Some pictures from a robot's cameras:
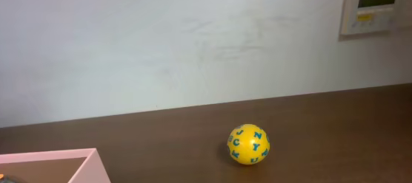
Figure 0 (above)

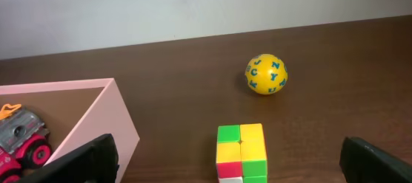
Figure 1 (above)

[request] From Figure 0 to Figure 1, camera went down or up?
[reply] down
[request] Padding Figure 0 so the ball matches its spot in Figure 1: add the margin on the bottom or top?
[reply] bottom
